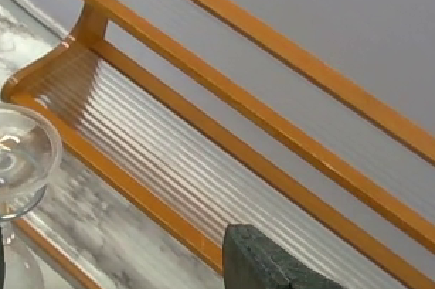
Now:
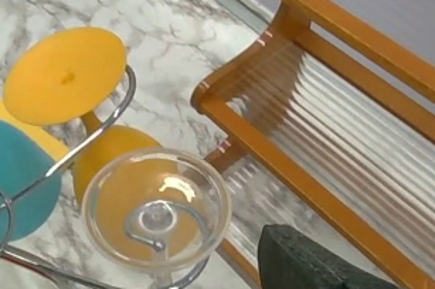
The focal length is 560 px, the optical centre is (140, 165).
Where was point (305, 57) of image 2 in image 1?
[100, 62]
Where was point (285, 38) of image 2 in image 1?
[83, 46]
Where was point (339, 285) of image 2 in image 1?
on the gripper
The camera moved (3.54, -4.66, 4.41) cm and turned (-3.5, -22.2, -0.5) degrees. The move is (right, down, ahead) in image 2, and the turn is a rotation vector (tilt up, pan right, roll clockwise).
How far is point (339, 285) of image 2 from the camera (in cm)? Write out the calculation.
In image 1: it moves with the camera, so can't triangulate
Depth by eye ≈ 9.8 cm
